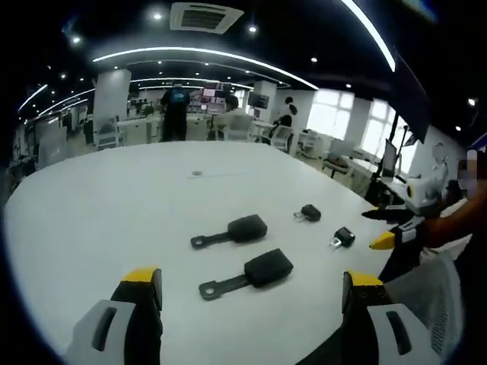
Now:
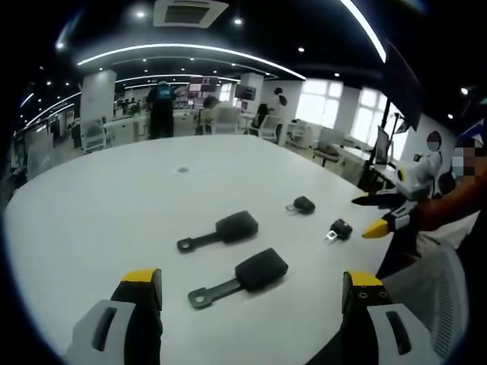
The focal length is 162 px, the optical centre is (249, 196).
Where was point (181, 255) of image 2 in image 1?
[194, 250]
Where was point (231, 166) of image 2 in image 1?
[243, 173]
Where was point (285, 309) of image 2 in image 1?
[288, 306]
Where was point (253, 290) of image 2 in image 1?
[259, 285]
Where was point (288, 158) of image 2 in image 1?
[297, 168]
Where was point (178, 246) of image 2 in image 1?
[191, 243]
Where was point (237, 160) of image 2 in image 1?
[248, 167]
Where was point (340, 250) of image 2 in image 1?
[343, 256]
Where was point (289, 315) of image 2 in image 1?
[292, 312]
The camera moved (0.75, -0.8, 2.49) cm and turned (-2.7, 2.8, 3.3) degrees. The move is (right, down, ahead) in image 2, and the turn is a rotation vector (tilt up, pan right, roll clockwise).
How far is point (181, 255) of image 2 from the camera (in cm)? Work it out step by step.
Same point in image 1: (194, 250)
Lens distortion: too large to triangulate
Estimated depth ≈ 24.8 cm
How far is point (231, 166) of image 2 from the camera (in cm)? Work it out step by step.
Same point in image 1: (243, 173)
Lens distortion: small
Corrected for the turn = (243, 173) rotated by (2.7, -2.8, -3.3) degrees = (233, 166)
Parallax in x = 233 − 231 = 2 px, too small to triangulate
Estimated depth ≈ 61.4 cm
